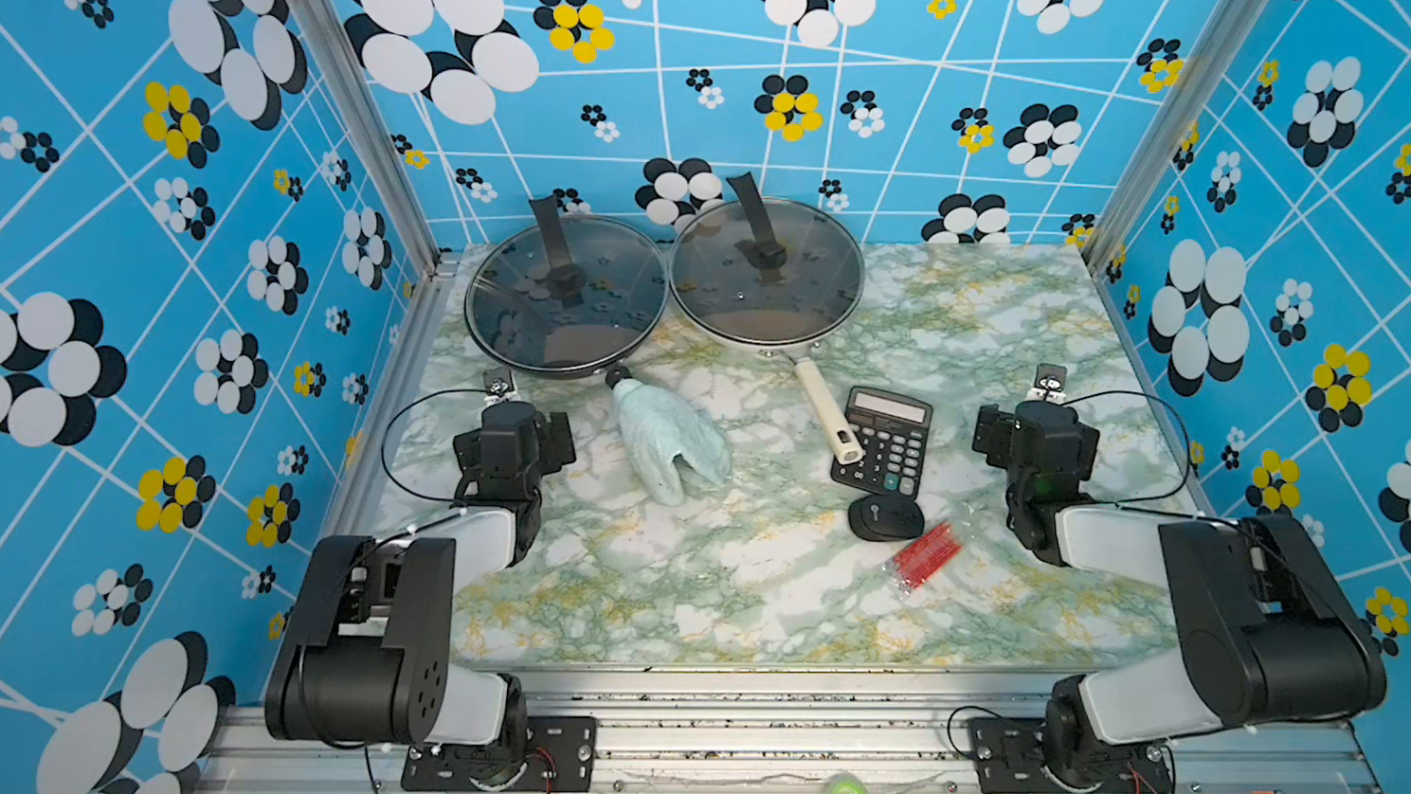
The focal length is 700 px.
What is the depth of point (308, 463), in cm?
93.1
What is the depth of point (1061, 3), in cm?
92.6
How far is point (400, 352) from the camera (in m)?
1.158
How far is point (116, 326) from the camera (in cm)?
62.3
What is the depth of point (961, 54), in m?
0.985
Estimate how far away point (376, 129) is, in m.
1.043
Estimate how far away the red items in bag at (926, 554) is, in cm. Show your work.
Endpoints: (900, 580), (953, 527)
Real size: about 10.0 cm
Apparent size = sqrt((953 - 900)^2 + (580 - 527)^2) = 75 px
Distance from the camera = focal length * real size / apparent size = 700 * 10.0 / 75 = 93.3 cm
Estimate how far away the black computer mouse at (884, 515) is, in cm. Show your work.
Endpoints: (844, 515), (924, 515)
Real size: about 10.6 cm
Apparent size = 924 - 844 = 80 px
Distance from the camera = focal length * real size / apparent size = 700 * 10.6 / 80 = 92.8 cm
